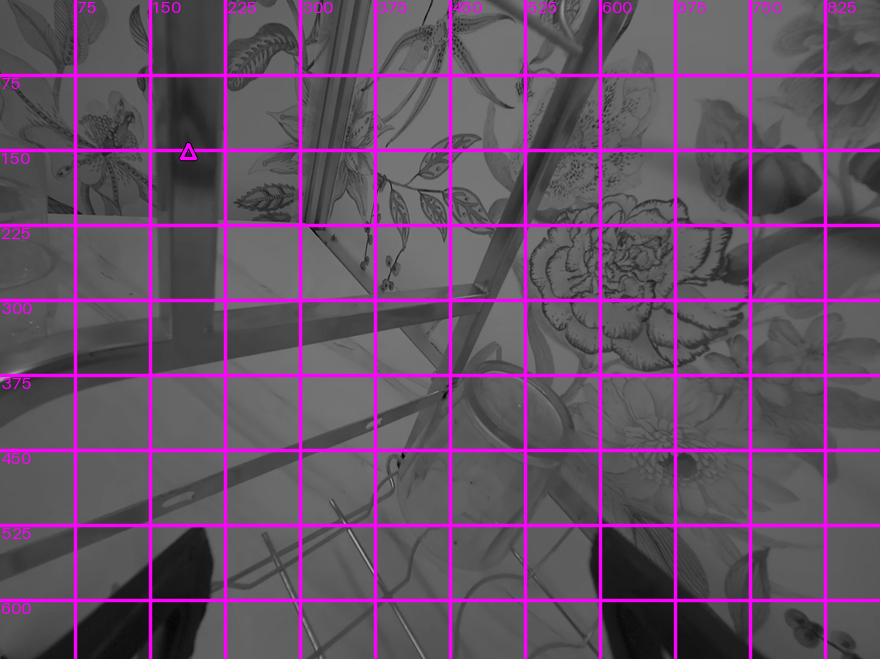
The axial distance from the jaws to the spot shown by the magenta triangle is 40mm.
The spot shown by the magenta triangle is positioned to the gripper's left.
